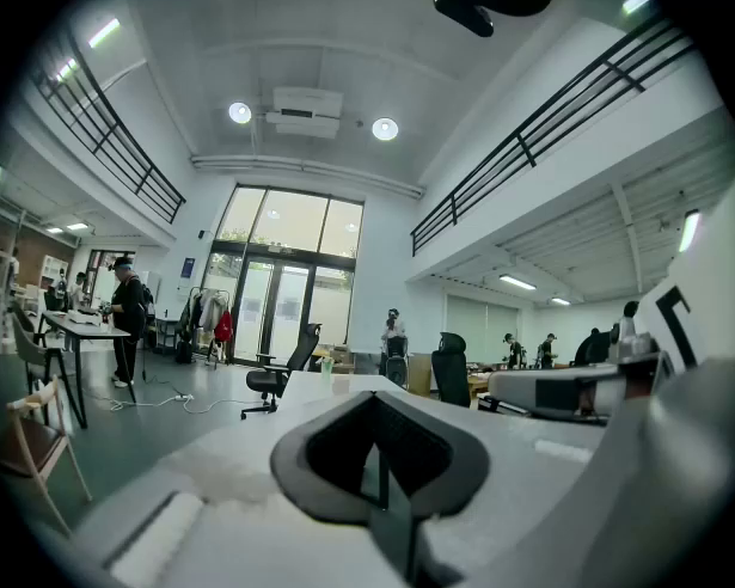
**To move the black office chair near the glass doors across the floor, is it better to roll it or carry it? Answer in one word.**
Roll

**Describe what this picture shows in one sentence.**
A fisheye view of a bright, high-ceilinged workspace with upper-level railings, tall glass doors, desks, office chairs, a rack of clothes and several people standing at work.

**how much further is point x=495, y=200 than point x=521, y=200 from the cam
I need it in m.**
Looks like 0.37 meters.

**Which one is closer to the lens, the point at x=326, y=366 or point x=452, y=261, in this image?**
Closer: the point at x=326, y=366

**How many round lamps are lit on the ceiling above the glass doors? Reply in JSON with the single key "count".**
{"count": 2}

**depth of point x=265, y=304
I need it in m.**
3.62 meters.

